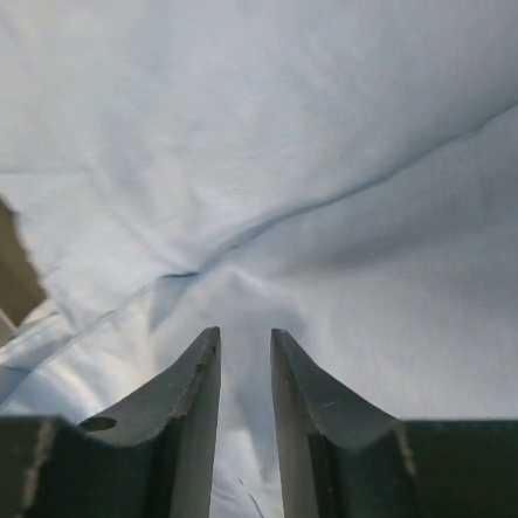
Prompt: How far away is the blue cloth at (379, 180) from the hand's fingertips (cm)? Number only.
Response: 6.4

